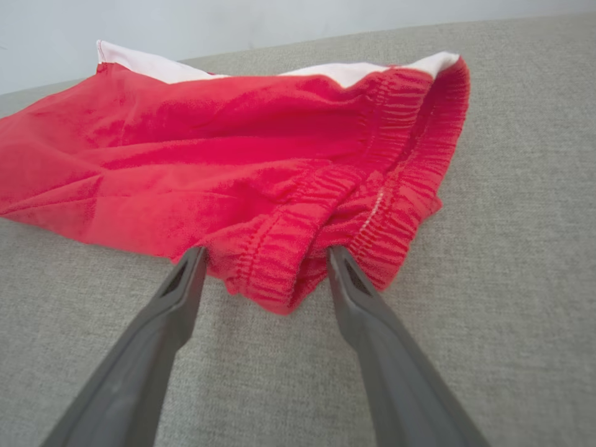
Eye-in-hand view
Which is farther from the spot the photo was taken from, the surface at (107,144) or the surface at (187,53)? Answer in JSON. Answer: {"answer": "surface at (187,53)"}
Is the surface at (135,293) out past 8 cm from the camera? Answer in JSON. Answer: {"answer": true}
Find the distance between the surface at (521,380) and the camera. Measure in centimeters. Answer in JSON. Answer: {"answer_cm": 9.7}
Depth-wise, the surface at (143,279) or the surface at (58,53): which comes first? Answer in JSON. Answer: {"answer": "surface at (143,279)"}
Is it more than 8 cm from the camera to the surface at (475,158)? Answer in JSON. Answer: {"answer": true}
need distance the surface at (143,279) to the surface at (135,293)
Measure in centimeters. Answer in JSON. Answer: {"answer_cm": 0.7}
